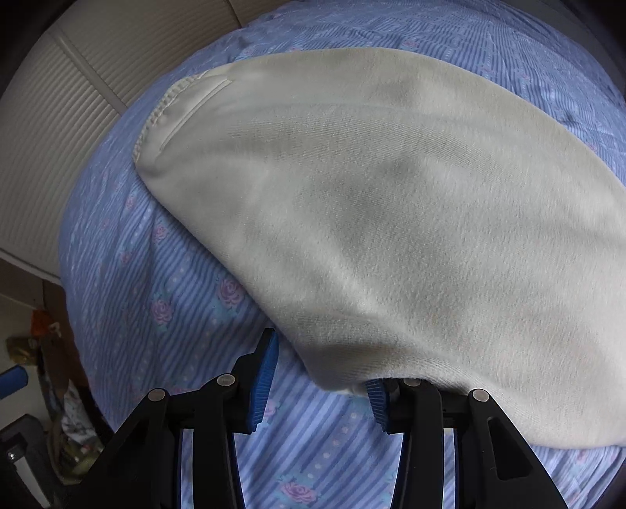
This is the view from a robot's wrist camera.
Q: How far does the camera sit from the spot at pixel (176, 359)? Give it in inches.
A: 5.5
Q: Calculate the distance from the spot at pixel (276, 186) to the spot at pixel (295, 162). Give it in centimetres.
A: 2.0
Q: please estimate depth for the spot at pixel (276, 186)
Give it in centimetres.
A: 14.0
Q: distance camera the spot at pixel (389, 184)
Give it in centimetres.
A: 11.7
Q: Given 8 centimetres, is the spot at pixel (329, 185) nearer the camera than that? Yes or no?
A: no
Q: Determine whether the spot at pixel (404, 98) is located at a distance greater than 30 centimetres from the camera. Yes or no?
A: no
